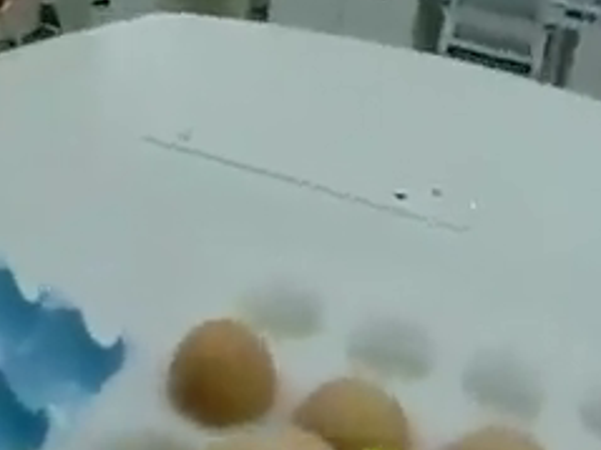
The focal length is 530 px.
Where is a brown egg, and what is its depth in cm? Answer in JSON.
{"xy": [220, 378], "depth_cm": 17.6}
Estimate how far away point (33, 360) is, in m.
0.202
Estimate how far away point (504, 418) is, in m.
0.183
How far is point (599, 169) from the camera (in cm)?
49.3
